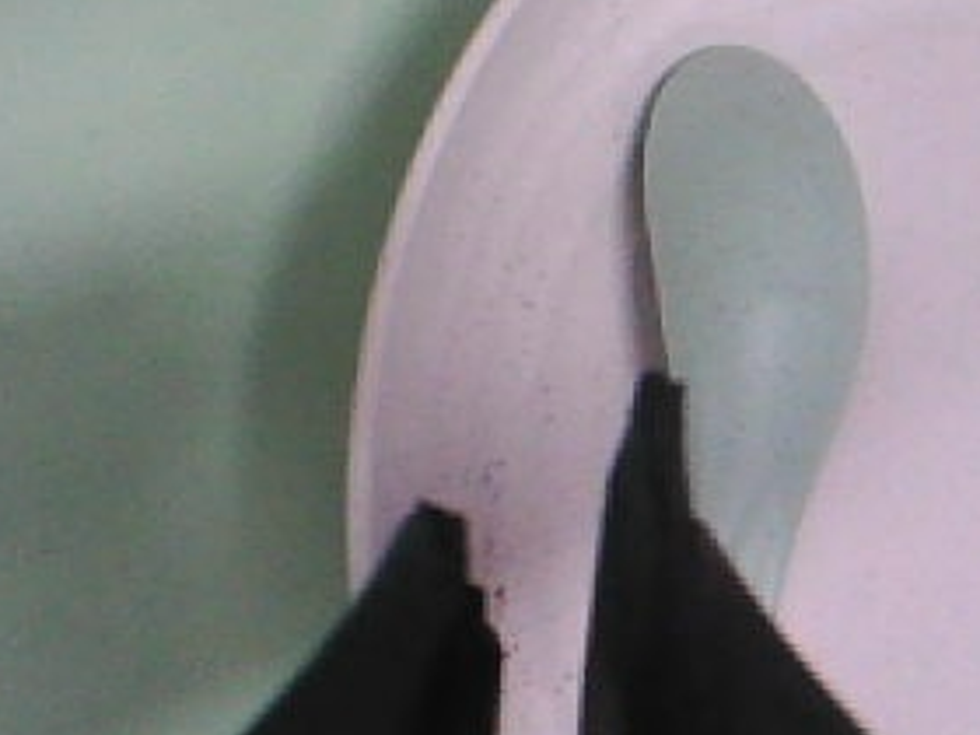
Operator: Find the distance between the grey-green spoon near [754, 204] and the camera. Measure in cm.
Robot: 23.4
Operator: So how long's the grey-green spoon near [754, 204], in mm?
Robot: 67
